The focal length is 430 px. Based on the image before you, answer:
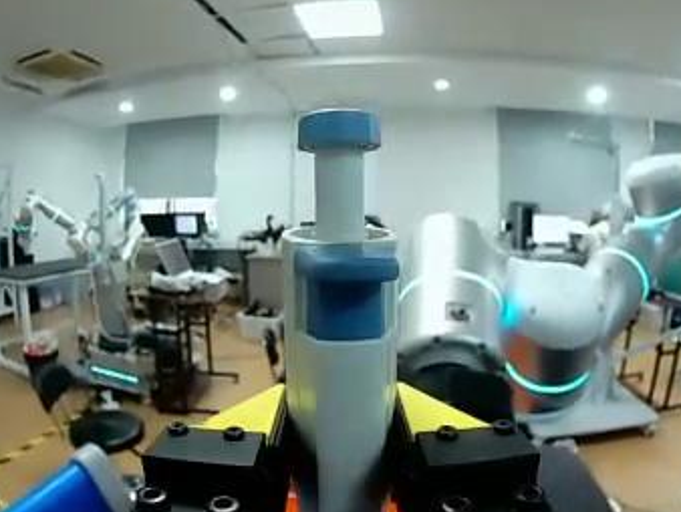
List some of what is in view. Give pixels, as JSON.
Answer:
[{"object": "pipette", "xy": [341, 371]}]

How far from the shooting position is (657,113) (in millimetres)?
4380

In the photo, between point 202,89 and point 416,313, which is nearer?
point 416,313

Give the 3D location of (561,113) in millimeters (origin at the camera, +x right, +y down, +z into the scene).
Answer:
(2955, -1852, 4944)

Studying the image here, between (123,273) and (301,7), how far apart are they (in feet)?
7.355

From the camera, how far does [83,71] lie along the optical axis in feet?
11.111

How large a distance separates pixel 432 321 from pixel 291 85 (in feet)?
14.705

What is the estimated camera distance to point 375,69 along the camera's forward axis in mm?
3836

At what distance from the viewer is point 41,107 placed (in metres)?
3.963

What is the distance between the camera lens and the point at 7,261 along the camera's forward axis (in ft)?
12.625

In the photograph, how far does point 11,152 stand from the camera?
3726mm

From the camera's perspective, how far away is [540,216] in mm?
4958

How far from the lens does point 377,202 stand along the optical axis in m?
5.336

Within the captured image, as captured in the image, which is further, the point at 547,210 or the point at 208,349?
the point at 547,210

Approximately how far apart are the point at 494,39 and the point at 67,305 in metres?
5.581

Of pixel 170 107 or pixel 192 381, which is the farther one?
pixel 170 107

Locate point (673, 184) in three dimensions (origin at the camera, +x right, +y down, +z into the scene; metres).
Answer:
(0.519, -0.101, 0.511)

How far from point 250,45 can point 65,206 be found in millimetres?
3345
